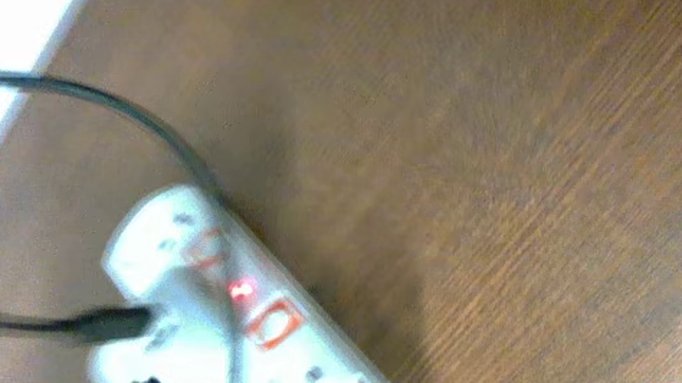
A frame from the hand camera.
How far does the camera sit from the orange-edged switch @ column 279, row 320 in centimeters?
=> 21.4 cm
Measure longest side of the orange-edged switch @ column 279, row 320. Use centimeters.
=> 2.5 cm
